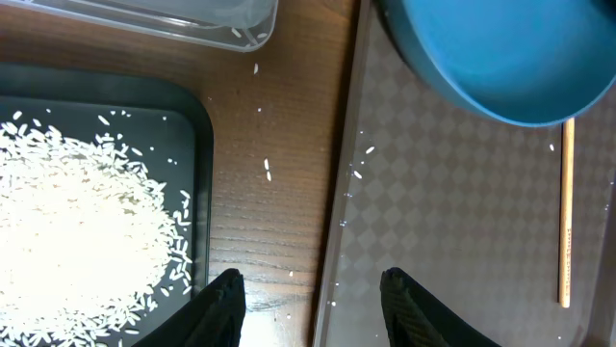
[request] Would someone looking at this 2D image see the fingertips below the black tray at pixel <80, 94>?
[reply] Yes.
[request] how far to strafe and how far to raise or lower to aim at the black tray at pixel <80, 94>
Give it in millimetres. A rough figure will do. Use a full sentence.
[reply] Getting the TCP in line with the black tray at pixel <80, 94> takes 120 millimetres to the left and 38 millimetres up.
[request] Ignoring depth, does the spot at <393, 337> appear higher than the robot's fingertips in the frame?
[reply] No.
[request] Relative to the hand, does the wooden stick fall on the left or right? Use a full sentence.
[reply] To reach the wooden stick, the hand has to go right.
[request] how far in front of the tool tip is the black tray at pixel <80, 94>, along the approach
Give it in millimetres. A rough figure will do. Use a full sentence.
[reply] Projected onto the approach axis, the distance from the fingertips to the black tray at pixel <80, 94> comes to 94 millimetres.
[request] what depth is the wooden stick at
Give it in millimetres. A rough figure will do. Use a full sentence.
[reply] The photo places the wooden stick at a depth of 275 millimetres.
